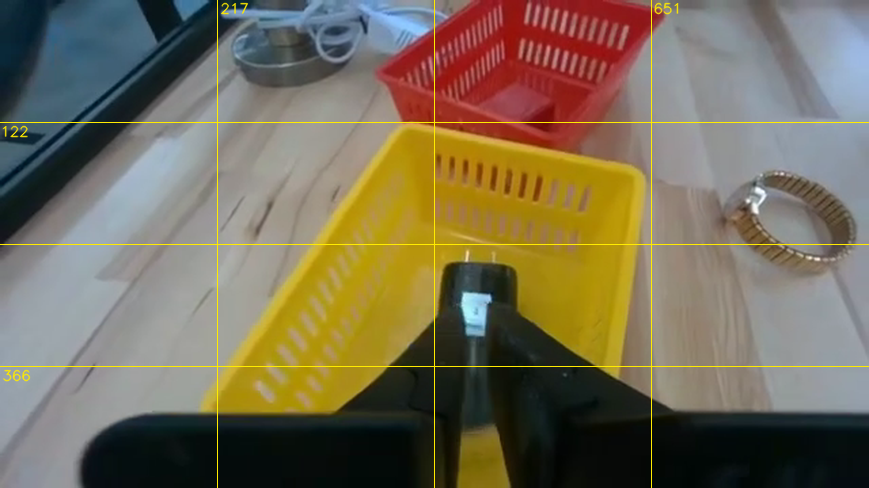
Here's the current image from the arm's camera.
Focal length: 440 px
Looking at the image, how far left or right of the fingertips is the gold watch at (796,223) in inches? right 7.1
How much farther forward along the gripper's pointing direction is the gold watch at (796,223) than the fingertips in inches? 5.0
